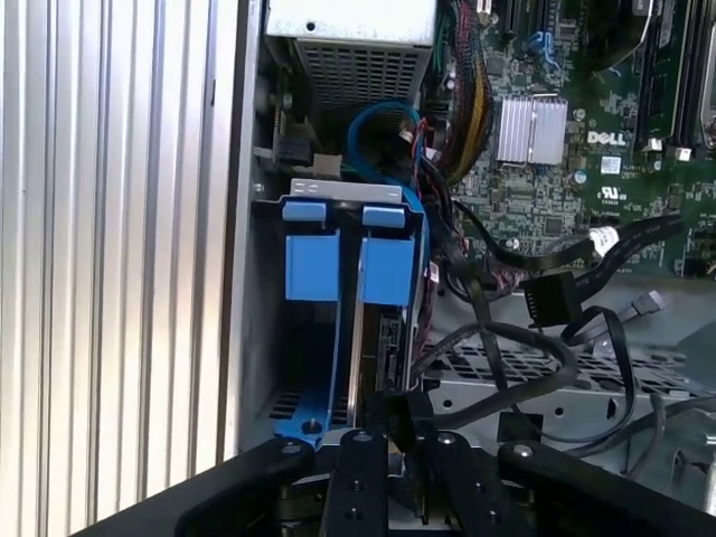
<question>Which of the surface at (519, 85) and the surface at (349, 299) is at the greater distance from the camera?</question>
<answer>The surface at (519, 85)</answer>
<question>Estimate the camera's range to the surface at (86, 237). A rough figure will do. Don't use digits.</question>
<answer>Thirty-three centimetres</answer>
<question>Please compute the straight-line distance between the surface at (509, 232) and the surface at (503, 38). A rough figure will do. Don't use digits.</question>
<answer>Thirteen centimetres</answer>
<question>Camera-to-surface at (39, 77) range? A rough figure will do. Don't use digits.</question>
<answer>Thirty-two centimetres</answer>
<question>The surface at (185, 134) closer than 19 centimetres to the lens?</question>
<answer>No</answer>
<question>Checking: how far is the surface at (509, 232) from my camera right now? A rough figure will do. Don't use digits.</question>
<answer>Thirty-one centimetres</answer>
